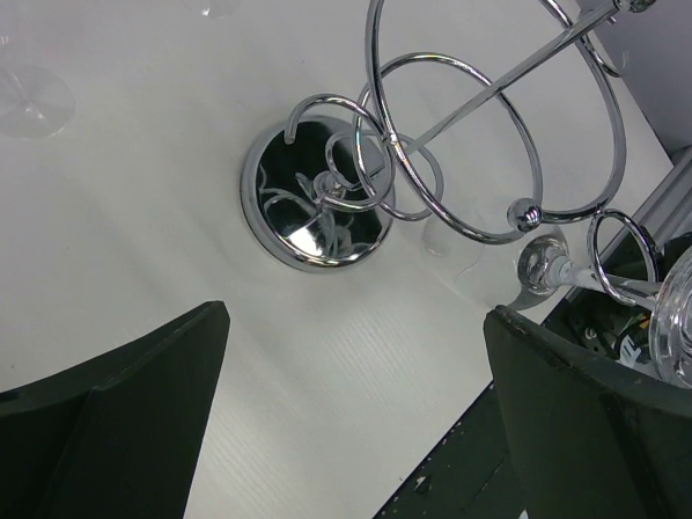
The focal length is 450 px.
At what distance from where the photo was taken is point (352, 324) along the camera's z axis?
0.420 meters

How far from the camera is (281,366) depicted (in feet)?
1.274

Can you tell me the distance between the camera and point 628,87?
694 mm

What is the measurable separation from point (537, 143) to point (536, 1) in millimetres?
205

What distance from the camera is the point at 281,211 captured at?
0.392 meters

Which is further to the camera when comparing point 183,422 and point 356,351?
point 356,351

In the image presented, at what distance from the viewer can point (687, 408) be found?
6.8 centimetres

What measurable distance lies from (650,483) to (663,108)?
80.1cm

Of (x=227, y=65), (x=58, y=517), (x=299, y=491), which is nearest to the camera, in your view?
(x=58, y=517)

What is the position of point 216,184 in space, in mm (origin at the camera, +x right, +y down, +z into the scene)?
(-111, -64, 391)

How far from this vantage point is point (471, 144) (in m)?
0.511

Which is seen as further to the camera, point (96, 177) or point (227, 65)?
point (227, 65)

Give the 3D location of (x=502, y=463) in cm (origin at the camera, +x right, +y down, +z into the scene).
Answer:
(15.8, 20.6, 45.2)

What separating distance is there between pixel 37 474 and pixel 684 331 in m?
0.209

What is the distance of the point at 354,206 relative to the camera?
413 mm

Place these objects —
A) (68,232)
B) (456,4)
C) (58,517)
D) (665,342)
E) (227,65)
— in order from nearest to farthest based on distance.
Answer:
(58,517) → (665,342) → (68,232) → (227,65) → (456,4)

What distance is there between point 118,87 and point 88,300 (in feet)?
0.577

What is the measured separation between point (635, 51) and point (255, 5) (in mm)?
570

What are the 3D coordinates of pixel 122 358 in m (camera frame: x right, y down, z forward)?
(-0.049, 0.021, 0.098)

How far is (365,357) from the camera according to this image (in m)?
0.420

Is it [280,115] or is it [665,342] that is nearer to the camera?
[665,342]

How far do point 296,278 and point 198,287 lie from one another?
0.085 metres

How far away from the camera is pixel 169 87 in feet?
1.273
